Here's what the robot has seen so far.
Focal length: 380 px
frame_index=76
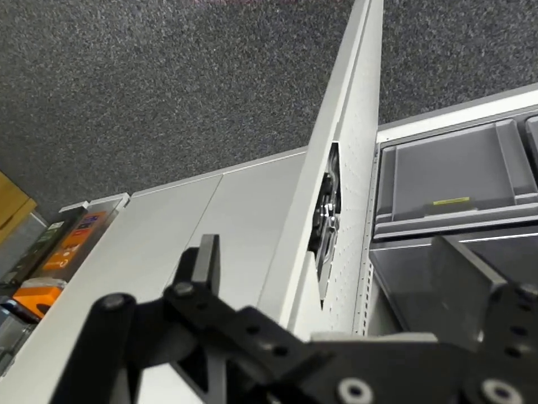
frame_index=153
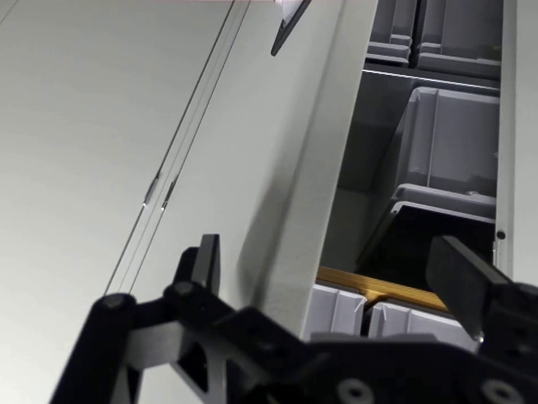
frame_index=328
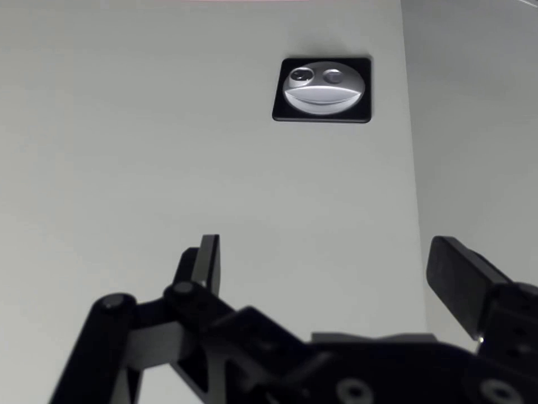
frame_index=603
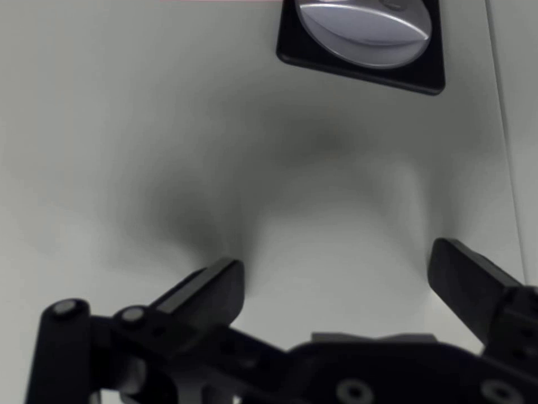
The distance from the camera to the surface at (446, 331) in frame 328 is 2 feet.
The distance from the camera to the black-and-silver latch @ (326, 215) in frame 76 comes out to 1 foot.
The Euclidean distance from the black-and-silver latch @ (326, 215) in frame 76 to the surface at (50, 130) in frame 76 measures 6 feet.
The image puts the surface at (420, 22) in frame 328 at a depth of 3 feet.
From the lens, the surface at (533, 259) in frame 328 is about 2 feet away.
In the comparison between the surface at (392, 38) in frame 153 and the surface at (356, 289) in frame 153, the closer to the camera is the surface at (356, 289) in frame 153.
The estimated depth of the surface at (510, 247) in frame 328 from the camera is 2 feet.
